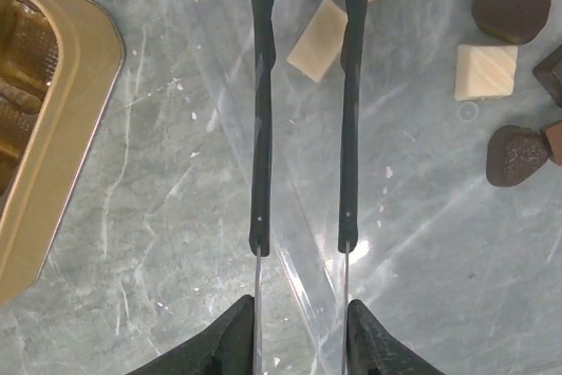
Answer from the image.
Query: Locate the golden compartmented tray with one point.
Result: x=76, y=132
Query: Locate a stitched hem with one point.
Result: Not in this picture
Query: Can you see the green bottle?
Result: No
